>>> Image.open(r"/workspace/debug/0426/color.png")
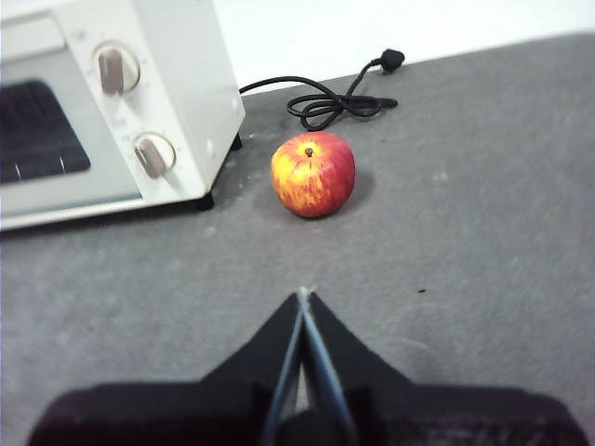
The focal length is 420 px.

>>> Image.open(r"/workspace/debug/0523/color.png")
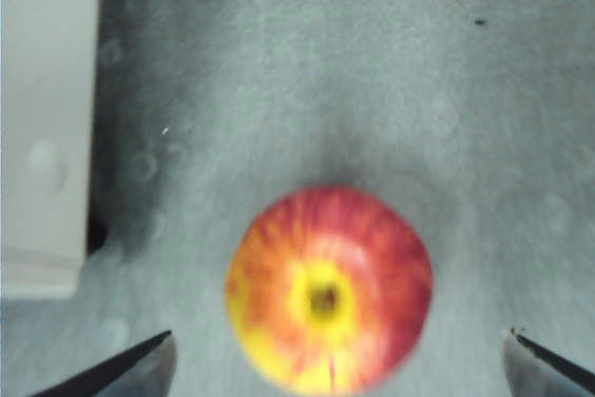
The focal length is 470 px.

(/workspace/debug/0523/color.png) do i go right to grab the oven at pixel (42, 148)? no
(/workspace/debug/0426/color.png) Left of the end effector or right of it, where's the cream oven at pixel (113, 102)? left
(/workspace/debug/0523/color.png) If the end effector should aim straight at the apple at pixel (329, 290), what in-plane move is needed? 0.5 cm to the left, then 0.3 cm up
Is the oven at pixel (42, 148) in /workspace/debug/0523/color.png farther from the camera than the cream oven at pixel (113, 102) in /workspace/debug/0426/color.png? no
